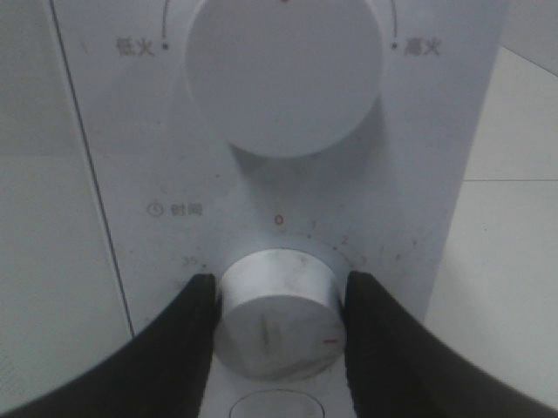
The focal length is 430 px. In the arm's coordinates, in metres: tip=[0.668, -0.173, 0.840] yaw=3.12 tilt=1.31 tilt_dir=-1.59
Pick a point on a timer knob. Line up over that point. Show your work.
Timer knob: at (279, 318)
Where the gripper would land: (279, 305)
Gap right in the image ≈ 0.000 m
Gap up in the image ≈ -0.007 m
Image right, in the arm's axes = (cos(yaw), sin(yaw)) = (cos(3.12), sin(3.12)) = (-1.000, 0.022)
Image up, in the arm's axes = (-sin(yaw), cos(yaw)) = (-0.022, -1.000)
Move = gap right × image right + gap up × image up = 0.000 × (-1.000, 0.022) + (-0.007) × (-0.022, -1.000) = (0.000, 0.007) m
New position = tip + move = (0.668, -0.173) + (0.000, 0.007) = (0.668, -0.166) m
Distance to move = √(0.000² + 0.007²) = 0.007 m
Lined up already (within 0.02 m)? 0.007 < 0.02, so yes
